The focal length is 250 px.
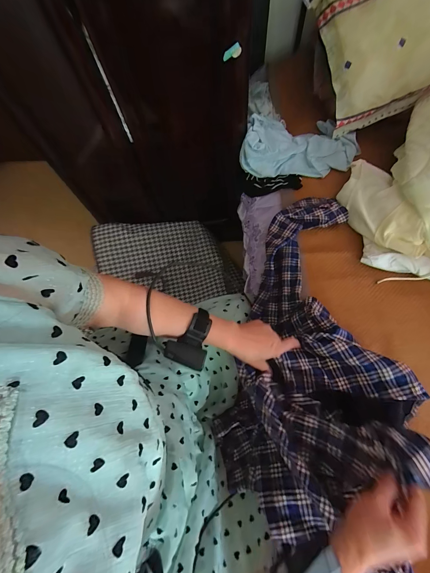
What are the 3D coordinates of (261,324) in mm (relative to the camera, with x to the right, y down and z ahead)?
(92, 68, 491)

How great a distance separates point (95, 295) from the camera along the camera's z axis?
31.9 centimetres

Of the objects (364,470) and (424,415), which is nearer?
(364,470)

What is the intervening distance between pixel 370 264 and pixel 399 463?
0.41 m

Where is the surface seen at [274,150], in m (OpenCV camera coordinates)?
(0.186, -0.430, 0.720)

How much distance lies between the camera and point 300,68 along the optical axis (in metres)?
0.80

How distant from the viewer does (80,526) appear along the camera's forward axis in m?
0.20

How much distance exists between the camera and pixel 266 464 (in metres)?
0.51

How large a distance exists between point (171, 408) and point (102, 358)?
255mm

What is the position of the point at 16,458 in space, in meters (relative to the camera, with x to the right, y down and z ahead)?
(-0.130, 0.110, 0.183)

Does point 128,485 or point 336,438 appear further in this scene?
point 336,438

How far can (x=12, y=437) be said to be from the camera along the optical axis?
0.18 meters

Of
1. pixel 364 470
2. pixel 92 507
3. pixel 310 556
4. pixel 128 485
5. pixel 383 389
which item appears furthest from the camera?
pixel 383 389

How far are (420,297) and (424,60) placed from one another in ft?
2.19

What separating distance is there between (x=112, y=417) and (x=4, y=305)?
0.13 m

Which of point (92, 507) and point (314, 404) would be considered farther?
point (314, 404)

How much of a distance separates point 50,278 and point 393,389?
1.779 feet

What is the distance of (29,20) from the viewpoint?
2.126 ft

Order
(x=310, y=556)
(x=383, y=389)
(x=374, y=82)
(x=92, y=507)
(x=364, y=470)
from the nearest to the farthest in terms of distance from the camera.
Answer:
(x=92, y=507) < (x=310, y=556) < (x=364, y=470) < (x=383, y=389) < (x=374, y=82)

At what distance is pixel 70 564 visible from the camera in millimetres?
191

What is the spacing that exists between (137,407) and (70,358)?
3.89 inches

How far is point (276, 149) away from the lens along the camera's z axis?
0.72m

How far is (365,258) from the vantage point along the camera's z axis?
60.0cm
